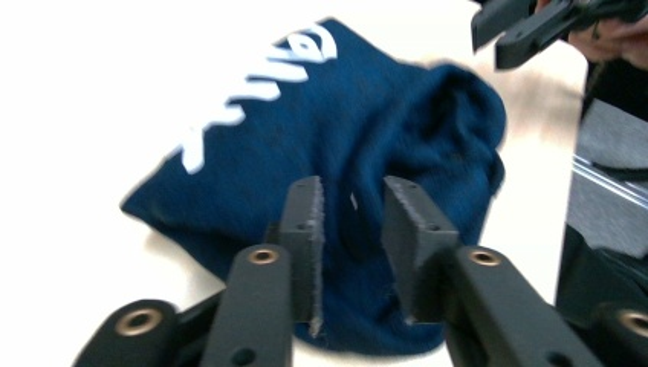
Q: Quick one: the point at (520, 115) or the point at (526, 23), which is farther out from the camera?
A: The point at (520, 115)
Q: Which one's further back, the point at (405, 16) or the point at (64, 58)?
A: The point at (405, 16)
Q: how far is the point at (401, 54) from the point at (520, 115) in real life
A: 0.122 metres
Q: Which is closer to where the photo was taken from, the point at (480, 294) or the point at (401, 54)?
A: The point at (480, 294)
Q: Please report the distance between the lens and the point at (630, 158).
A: 1.308 metres
